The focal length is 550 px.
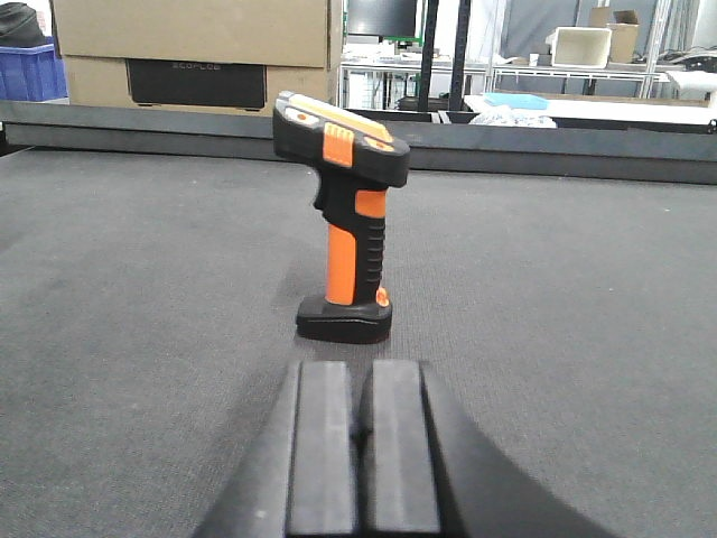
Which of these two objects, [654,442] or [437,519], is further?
[654,442]

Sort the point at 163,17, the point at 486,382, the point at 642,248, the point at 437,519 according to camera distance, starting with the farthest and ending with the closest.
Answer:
the point at 163,17 → the point at 642,248 → the point at 486,382 → the point at 437,519

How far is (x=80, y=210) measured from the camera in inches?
28.64

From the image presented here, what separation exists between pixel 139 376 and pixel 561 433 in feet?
0.94

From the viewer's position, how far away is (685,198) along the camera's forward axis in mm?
858

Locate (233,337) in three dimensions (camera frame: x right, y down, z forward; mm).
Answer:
(-100, 70, 446)

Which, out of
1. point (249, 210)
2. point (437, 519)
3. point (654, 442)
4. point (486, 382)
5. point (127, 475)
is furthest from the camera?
point (249, 210)

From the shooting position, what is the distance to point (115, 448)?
12.90 inches

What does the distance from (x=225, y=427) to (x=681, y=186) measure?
872mm

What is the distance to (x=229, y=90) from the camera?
3.335 feet

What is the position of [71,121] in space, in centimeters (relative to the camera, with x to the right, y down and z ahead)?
(-52.5, -23.8, 102.1)

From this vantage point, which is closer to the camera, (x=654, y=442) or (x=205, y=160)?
(x=654, y=442)

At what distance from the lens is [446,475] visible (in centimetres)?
7.7

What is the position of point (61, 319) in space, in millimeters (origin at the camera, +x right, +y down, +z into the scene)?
(-246, 57, 463)

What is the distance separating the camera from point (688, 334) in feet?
1.56

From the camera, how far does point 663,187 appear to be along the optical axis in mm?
921

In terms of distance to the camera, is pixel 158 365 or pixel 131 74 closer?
pixel 158 365

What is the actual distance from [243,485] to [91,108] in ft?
3.55

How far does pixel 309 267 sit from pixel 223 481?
29.7 cm

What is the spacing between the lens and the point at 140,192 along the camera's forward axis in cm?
80.9

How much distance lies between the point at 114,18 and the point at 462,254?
75.6 cm

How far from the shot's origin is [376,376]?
0.338 feet

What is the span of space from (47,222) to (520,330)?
56.4 cm
